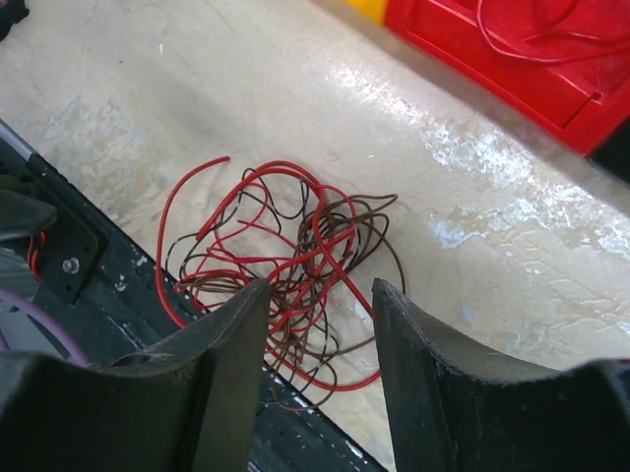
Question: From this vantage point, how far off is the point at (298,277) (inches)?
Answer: 10.0

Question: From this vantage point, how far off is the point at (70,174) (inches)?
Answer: 13.5

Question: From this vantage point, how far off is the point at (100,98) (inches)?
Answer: 12.9

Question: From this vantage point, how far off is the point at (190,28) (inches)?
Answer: 11.4

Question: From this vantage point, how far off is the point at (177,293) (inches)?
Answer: 11.6

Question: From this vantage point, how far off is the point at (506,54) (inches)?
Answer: 6.6

